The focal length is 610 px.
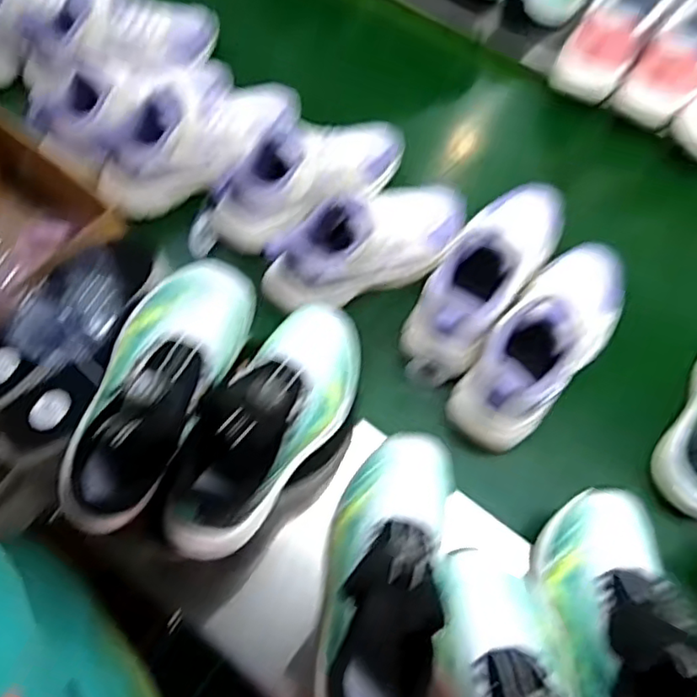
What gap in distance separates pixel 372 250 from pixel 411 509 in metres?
0.28

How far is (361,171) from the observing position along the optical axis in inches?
28.37

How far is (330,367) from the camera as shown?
0.51 m

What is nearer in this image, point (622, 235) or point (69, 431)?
point (69, 431)

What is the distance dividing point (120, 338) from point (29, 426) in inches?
4.08

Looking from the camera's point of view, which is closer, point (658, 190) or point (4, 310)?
point (4, 310)

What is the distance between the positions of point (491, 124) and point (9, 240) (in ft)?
2.29

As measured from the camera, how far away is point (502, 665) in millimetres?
435

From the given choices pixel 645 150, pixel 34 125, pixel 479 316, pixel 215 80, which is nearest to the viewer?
pixel 479 316

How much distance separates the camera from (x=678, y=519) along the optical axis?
2.019 feet

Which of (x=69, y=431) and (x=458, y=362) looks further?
(x=458, y=362)

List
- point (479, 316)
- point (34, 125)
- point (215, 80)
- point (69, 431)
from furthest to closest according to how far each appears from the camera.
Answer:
1. point (215, 80)
2. point (34, 125)
3. point (479, 316)
4. point (69, 431)

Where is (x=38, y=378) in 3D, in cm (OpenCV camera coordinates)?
(-26.6, 2.7, 50.3)

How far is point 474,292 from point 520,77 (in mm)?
468

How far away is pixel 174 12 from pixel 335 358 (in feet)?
1.93

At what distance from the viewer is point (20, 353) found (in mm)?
506

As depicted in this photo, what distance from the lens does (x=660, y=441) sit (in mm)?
634

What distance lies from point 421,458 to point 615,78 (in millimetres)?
580

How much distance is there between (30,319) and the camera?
51.5 centimetres

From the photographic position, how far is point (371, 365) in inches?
27.58

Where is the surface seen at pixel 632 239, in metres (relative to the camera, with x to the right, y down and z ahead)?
(0.392, -0.149, 0.883)

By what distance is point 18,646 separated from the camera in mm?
494

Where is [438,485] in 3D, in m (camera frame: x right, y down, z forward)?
(0.075, 0.118, 0.520)
